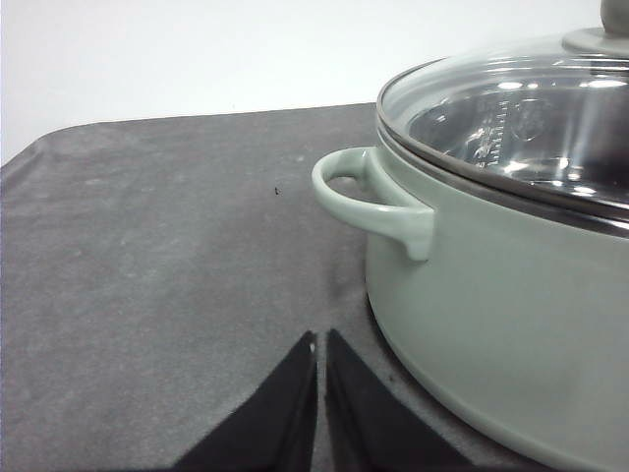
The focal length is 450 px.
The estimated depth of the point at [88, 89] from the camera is 67.4 centimetres.
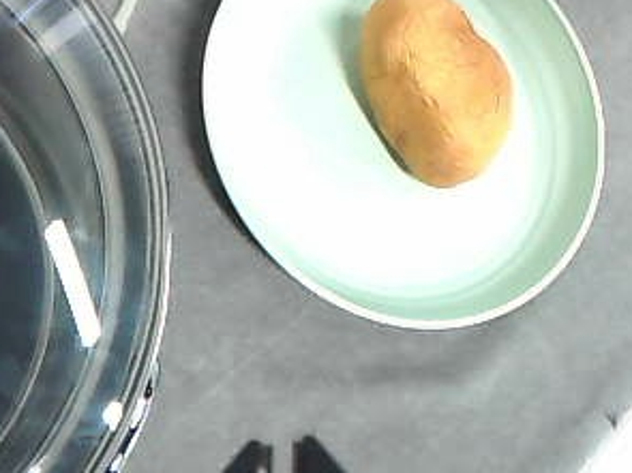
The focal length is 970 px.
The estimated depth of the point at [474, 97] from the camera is 44.0 centimetres.
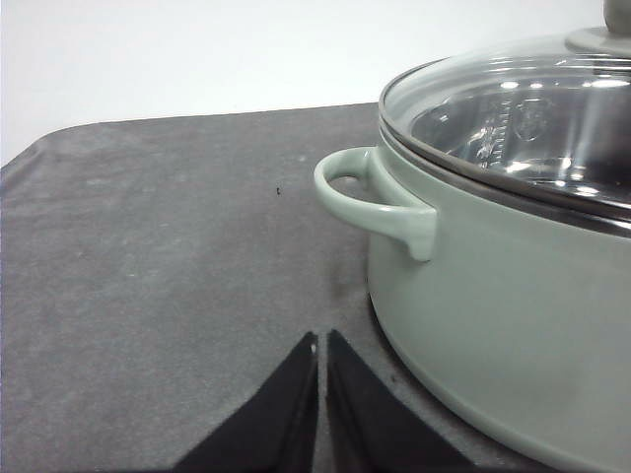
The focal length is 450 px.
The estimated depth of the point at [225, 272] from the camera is 36.3 centimetres.
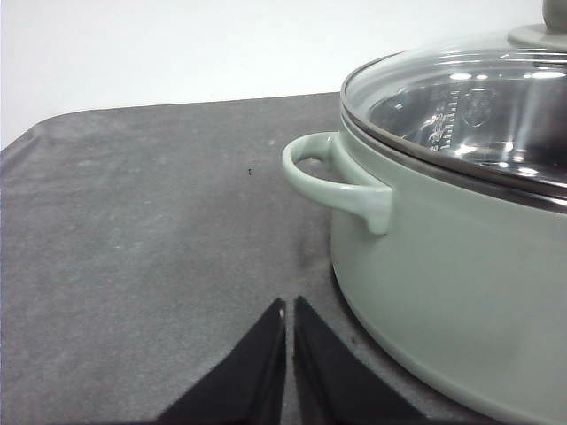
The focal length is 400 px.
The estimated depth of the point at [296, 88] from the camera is 71.7 centimetres.
